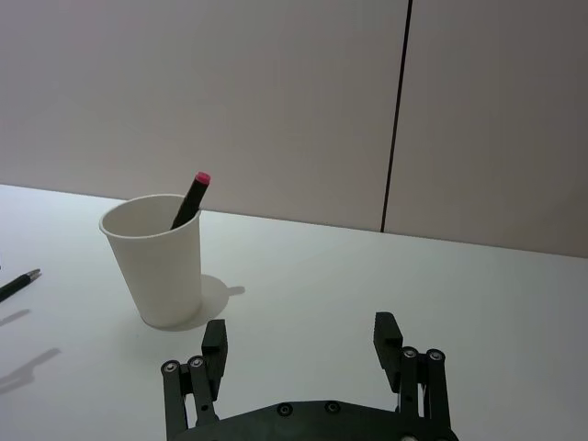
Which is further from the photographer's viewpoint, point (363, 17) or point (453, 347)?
point (363, 17)

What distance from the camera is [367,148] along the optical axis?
0.456 metres

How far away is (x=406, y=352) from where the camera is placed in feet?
0.459

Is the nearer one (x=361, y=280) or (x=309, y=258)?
(x=361, y=280)

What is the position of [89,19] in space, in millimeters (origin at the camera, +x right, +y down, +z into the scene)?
(-268, -267, 475)

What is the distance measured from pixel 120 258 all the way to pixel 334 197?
0.291 meters

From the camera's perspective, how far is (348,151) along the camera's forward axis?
1.525ft

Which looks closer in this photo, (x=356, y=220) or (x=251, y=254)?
(x=251, y=254)

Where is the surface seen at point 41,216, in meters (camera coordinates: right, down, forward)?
(-0.388, -0.007, 0.557)

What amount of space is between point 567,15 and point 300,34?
0.261 meters

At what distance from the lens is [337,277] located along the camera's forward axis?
0.419 m

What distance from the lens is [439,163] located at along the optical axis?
0.439 meters

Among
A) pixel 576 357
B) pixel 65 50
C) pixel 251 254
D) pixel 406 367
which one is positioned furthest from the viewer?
pixel 65 50

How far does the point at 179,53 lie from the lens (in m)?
0.466

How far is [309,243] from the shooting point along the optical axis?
18.90 inches

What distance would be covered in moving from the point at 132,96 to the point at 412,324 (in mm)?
473

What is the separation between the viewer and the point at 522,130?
395 mm

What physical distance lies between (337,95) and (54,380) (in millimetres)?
406

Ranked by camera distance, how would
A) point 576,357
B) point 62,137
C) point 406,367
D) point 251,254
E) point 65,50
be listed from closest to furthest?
point 406,367
point 576,357
point 251,254
point 65,50
point 62,137

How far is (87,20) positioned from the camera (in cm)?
47.5

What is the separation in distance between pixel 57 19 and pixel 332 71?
1.252 feet

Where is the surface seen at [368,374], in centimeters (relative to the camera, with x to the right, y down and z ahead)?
(6.5, 12.9, 30.3)

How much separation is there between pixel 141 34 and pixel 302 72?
0.723ft
